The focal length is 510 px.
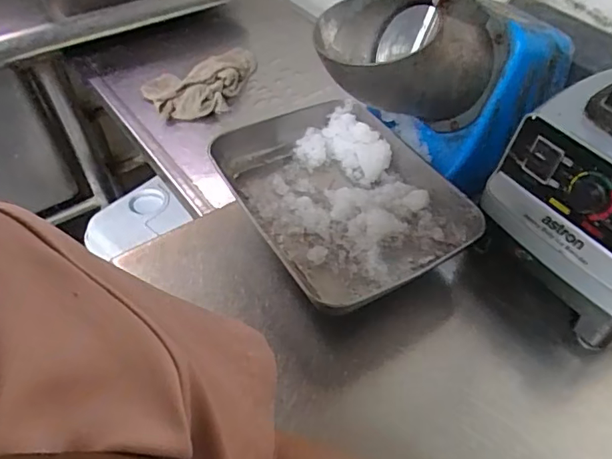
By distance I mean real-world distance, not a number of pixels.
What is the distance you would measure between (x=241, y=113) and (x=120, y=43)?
312 millimetres

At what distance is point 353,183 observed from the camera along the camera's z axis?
58.0 cm

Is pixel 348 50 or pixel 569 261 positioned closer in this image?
pixel 569 261

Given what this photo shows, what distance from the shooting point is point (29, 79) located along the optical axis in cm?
103.3

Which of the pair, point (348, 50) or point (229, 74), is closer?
point (348, 50)

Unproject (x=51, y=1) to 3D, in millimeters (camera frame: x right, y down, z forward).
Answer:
(-483, -436, 989)

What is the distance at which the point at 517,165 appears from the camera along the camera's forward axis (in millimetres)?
475

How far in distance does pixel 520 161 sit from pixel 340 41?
0.22 metres

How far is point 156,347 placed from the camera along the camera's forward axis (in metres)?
0.20

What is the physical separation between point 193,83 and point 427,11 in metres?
0.48

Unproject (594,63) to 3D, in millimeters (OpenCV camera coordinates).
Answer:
(339, -195, 567)

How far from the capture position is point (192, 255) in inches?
22.45

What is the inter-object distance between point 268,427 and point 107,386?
15.9cm

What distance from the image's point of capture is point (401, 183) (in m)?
0.56

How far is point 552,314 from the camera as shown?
498mm

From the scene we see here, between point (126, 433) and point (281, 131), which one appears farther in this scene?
point (281, 131)

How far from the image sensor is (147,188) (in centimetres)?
116.9

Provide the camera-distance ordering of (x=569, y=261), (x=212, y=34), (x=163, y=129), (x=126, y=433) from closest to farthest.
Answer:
1. (x=126, y=433)
2. (x=569, y=261)
3. (x=163, y=129)
4. (x=212, y=34)

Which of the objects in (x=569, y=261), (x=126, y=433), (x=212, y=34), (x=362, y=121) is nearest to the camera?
(x=126, y=433)

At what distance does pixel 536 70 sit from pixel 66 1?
2.814ft

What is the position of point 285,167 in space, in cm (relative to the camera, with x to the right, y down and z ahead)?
(-2.4, -7.4, 60.1)

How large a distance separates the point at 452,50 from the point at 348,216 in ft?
0.63

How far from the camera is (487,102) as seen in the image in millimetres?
517
